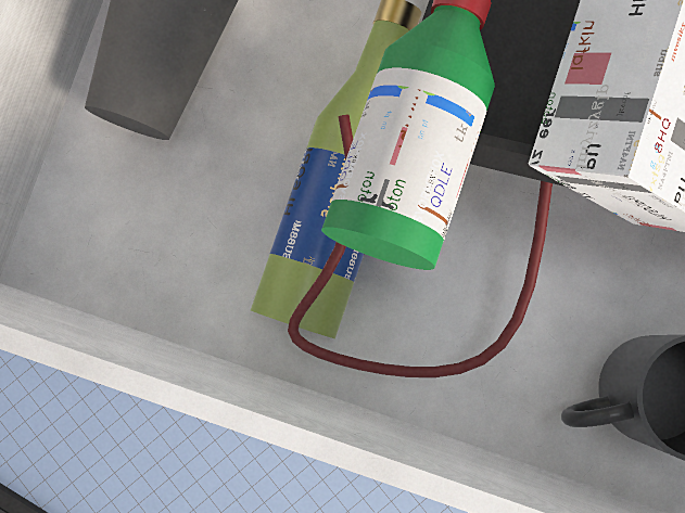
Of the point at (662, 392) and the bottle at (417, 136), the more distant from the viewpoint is the point at (662, 392).
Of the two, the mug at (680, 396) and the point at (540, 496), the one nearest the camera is the point at (540, 496).
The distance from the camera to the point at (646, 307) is 607 mm.
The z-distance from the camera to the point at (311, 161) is 580 mm.
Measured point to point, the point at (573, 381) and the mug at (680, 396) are 72 mm apart.
